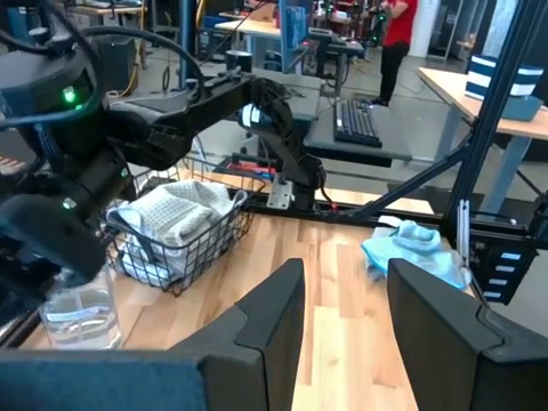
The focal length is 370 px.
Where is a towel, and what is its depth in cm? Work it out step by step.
Position in the image: (410, 241)
Edge pixels: (362, 247), (458, 257)
Size in pixels = √((458 - 362)² + (257 - 247)²) = 97 px
Real size ≈ 20.9 cm
Depth = focal length · real size / size in pixels = 370 · 20.9 / 97 = 79.7 cm
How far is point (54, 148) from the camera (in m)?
0.278
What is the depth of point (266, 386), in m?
0.060
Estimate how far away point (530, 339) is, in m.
0.061
